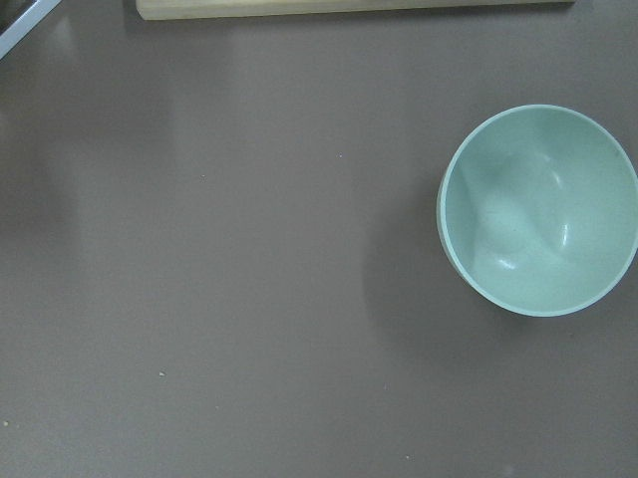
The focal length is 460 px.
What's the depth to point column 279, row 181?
33.3 cm.
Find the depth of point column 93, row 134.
32.3 cm.
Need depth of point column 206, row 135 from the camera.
33.0 cm.
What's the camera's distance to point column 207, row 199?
32.9 cm.
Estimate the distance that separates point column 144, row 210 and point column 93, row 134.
6.4 cm.
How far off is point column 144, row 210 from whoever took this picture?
32.5 cm.
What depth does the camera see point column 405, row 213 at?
34.1 cm.
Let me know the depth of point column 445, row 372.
33.9 cm.
